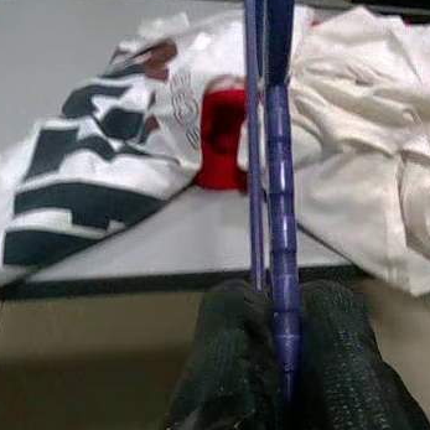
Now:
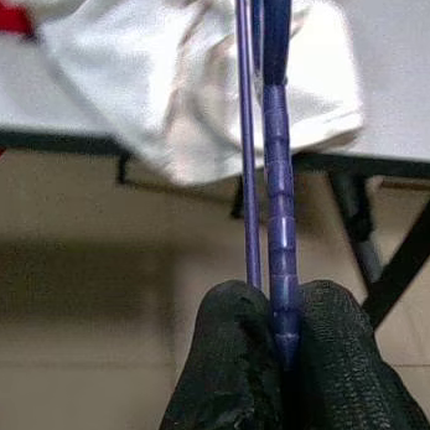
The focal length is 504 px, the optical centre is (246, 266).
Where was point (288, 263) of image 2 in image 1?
on the gripper
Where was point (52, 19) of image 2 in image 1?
hidden
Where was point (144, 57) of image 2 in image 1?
[375, 202]
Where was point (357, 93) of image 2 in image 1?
out of view
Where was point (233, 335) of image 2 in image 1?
on the gripper
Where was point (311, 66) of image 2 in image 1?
out of view
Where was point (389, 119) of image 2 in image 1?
out of view
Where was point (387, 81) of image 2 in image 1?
out of view
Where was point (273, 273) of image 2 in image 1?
on the gripper
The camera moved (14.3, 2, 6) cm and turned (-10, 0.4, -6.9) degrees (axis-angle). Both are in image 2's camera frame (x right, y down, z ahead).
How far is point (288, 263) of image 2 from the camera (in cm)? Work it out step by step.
In image 1: it moves with the camera, so can't triangulate
Depth ≈ 8.4 cm
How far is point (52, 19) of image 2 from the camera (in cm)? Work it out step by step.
In image 1: hidden, so can't triangulate
Depth ≈ 27.8 cm
